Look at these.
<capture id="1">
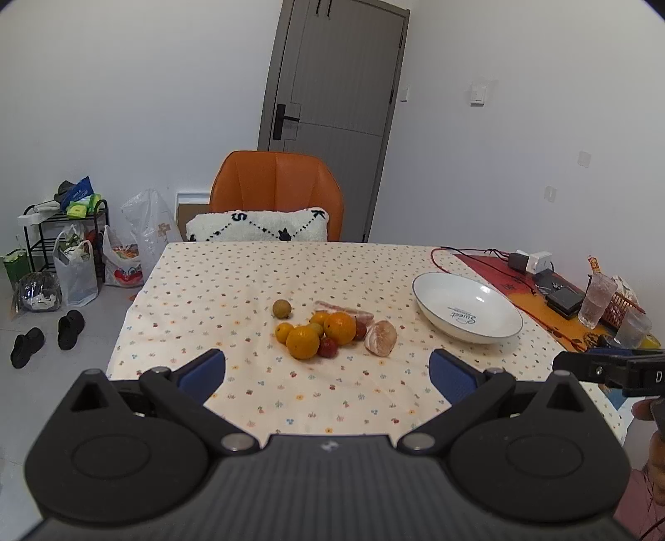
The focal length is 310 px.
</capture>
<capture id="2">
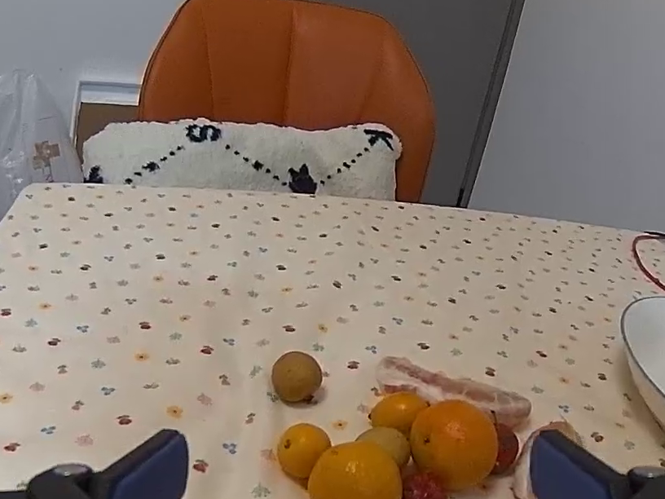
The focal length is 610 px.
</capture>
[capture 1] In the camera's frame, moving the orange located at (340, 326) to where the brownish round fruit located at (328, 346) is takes 1.5 cm left, 2.3 cm down and 1.6 cm back.
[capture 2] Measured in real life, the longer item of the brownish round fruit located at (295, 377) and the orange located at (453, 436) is the orange.
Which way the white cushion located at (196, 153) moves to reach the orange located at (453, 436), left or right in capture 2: right.
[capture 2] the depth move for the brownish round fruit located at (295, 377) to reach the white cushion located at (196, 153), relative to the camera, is farther
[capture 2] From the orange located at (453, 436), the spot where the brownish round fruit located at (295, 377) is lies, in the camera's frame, 7.6 cm left, 2.2 cm up and 3.9 cm forward.
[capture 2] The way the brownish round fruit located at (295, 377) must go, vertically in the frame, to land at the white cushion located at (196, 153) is up.
